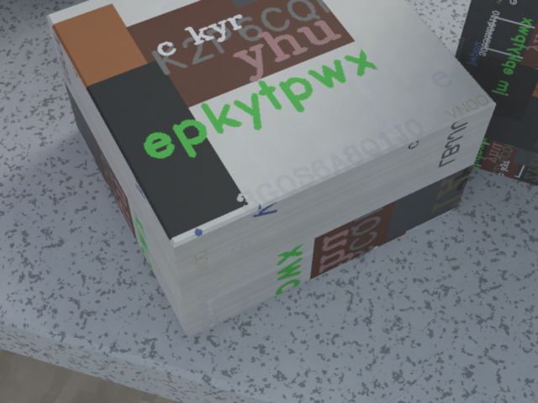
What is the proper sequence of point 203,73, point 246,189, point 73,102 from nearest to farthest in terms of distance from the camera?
point 246,189 → point 203,73 → point 73,102

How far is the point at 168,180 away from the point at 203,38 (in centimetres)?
5.6

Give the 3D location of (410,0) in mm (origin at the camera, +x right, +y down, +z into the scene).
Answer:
(62, -88, 372)

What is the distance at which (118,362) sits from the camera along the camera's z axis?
284mm

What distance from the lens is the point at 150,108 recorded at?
0.257 m

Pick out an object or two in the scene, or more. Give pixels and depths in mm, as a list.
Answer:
- box (266, 135): 252 mm

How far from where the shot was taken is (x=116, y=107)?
0.844 ft

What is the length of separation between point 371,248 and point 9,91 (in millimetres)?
157

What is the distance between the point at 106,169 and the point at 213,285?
2.59 inches

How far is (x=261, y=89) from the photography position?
10.31 inches

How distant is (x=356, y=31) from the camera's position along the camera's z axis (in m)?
0.276

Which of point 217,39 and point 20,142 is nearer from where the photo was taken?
point 217,39

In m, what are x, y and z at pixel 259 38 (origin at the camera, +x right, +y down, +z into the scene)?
(-0.003, -0.053, 0.274)

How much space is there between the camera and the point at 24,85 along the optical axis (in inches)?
13.47

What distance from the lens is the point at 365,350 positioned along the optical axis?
0.282 meters

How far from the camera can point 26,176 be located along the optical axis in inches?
12.51

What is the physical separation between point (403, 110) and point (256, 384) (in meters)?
0.099

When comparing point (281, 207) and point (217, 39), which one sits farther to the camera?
point (217, 39)
